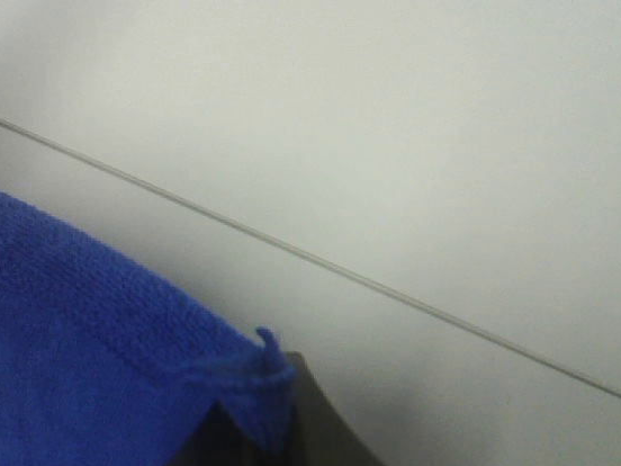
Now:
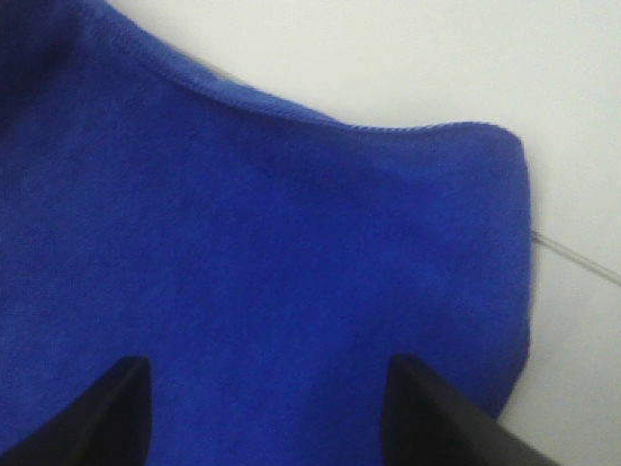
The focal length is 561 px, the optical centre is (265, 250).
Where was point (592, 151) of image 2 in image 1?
[434, 216]
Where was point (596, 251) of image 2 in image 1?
[448, 303]
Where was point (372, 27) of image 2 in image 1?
[241, 124]
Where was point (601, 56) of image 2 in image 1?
[432, 134]
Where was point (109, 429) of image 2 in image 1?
on the gripper
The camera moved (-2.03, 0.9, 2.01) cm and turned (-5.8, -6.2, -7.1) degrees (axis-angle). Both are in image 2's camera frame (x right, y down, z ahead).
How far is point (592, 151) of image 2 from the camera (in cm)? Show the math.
Match in image 1: (434, 216)
Lens distortion: small
Without the rotation = (434, 216) rotated by (5.8, 6.2, 7.1) degrees = (511, 182)
Parallax in x = 511 - 592 = -81 px
Pixels from centre = 511 - 265 = 246 px
Depth = (focal length · move right - pixels from centre · move ahead) / parallax = (561 · (-2.03) - 246 · 2.01) / (-81) = (-1138.83 - 494.46) / (-81) = -1633.29 / (-81) = 20.2 cm
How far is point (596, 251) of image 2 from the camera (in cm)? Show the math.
Match in image 1: (448, 303)
Lens distortion: small
Without the rotation = (448, 303) rotated by (5.8, 6.2, 7.1) degrees = (511, 274)
Parallax in x = 511 - 596 = -85 px
Pixels from centre = 511 - 265 = 246 px
Depth = (focal length · move right - pixels from centre · move ahead) / parallax = (561 · (-2.03) - 246 · 2.01) / (-85) = (-1138.83 - 494.46) / (-85) = -1633.29 / (-85) = 19.2 cm
